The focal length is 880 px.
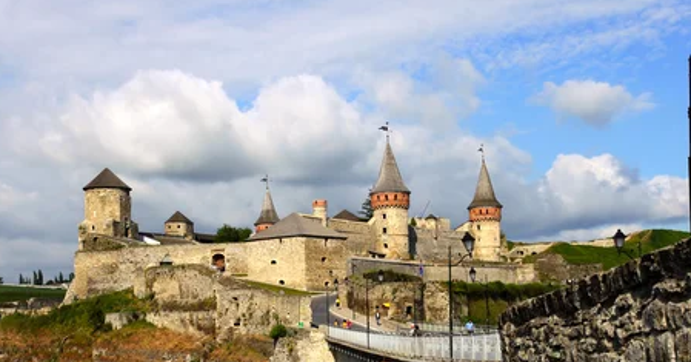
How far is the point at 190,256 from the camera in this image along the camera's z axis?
6472 centimetres

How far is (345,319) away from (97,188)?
3273 centimetres

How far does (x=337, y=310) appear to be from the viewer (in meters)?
49.6

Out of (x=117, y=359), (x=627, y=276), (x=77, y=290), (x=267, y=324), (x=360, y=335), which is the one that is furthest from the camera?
(x=77, y=290)

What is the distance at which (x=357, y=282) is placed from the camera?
178 feet

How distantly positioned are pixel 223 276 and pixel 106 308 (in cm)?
1169

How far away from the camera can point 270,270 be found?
60010mm

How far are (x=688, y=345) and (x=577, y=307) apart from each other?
2.22 m

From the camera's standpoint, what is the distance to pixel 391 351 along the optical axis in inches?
1134

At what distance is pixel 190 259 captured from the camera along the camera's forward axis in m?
64.6

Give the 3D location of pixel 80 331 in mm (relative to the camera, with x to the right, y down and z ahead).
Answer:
(-18468, 10542, 62017)

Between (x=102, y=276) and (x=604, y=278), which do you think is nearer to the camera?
(x=604, y=278)

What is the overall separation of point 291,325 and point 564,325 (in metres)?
34.6

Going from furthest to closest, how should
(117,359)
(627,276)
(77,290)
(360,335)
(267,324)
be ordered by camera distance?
(77,290) > (117,359) > (267,324) > (360,335) > (627,276)

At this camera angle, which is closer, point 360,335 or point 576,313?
point 576,313

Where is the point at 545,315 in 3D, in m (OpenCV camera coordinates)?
(2.36, 1.58, 10.30)

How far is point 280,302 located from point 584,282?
3690 cm

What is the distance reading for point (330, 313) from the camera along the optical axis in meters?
47.7

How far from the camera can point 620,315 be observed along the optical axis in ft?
27.2

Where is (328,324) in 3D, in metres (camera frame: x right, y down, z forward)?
(-0.83, 7.05, 43.29)

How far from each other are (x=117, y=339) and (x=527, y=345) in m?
50.6

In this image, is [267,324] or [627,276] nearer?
[627,276]

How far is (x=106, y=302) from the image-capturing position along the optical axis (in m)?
63.8
